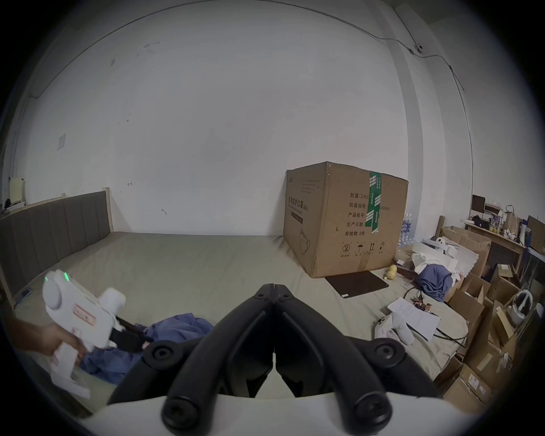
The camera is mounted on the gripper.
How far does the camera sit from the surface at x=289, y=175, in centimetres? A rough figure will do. 110 centimetres
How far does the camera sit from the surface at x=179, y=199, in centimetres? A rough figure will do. 106 centimetres
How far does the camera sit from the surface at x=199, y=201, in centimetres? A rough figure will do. 109 centimetres
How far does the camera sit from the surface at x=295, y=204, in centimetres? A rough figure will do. 96 centimetres
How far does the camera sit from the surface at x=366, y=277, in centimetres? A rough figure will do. 65 centimetres
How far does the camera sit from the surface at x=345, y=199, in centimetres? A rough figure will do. 61 centimetres
